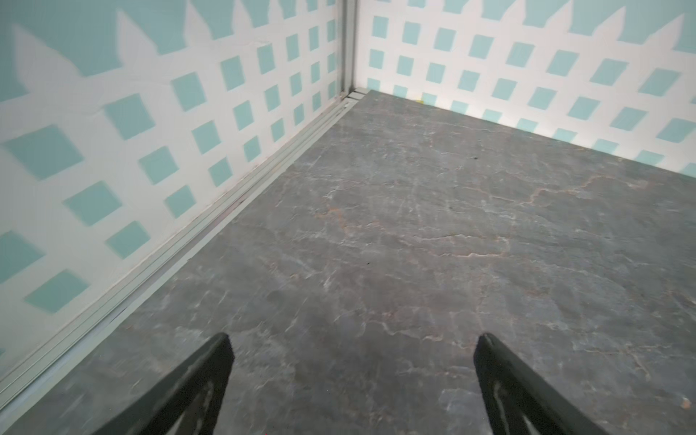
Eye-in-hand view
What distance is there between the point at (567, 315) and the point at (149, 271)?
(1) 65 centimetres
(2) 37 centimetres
2
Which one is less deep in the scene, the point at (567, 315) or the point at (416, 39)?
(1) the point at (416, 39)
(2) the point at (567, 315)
2
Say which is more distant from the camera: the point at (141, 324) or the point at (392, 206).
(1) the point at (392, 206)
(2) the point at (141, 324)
1
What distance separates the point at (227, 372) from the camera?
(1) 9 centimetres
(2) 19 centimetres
1
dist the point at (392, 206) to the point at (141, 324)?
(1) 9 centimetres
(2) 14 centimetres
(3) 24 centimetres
3
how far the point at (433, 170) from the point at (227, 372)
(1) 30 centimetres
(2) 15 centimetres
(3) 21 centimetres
1
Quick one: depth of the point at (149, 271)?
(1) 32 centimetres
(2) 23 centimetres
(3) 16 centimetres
2
